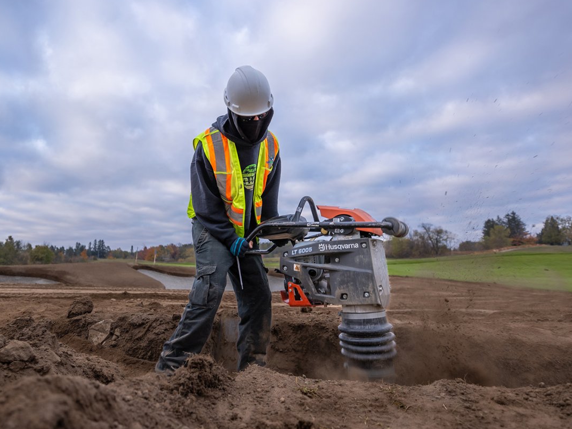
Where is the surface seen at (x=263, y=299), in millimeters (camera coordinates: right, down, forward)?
(-232, 854, 3854)

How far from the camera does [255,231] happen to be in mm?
3448

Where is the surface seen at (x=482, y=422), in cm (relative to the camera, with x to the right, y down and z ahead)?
(97, 103, 192)

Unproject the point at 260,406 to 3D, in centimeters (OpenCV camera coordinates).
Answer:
(-13, 98, 196)

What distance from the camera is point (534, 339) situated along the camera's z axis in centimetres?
425

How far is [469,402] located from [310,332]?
9.80 feet

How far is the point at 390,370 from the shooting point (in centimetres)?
324

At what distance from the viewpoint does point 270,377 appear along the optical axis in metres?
2.40

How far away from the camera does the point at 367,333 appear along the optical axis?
321cm

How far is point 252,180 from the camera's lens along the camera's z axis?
3.74 metres

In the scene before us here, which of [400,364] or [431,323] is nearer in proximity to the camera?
[400,364]

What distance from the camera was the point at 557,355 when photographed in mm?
3931

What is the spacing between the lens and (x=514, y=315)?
6.50 m

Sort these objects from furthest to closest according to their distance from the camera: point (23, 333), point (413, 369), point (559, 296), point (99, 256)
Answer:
point (99, 256), point (559, 296), point (413, 369), point (23, 333)

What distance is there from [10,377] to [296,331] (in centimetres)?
350

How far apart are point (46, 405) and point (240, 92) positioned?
2.98 metres

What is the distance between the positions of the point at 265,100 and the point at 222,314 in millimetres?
3098

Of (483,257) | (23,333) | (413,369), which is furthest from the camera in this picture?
(483,257)

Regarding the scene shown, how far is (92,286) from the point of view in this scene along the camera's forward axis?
1362 centimetres

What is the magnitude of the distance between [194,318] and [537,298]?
8.41 m

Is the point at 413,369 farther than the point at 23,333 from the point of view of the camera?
Yes

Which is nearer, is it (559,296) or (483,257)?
(483,257)

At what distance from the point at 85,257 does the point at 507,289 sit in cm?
5166
